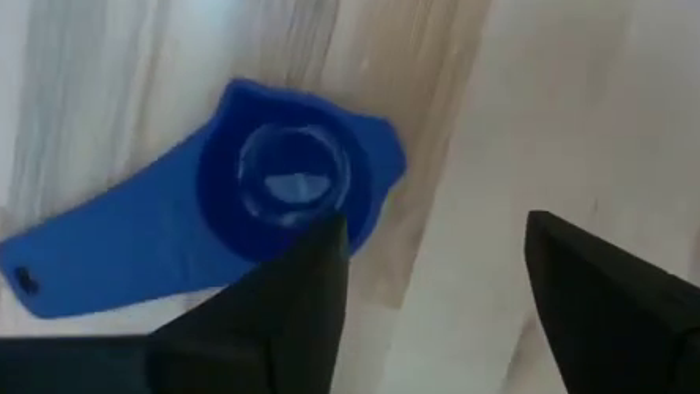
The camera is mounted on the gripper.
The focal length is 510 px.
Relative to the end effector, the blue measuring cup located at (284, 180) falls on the left.
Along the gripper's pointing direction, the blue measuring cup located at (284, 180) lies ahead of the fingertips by 0.039 meters.
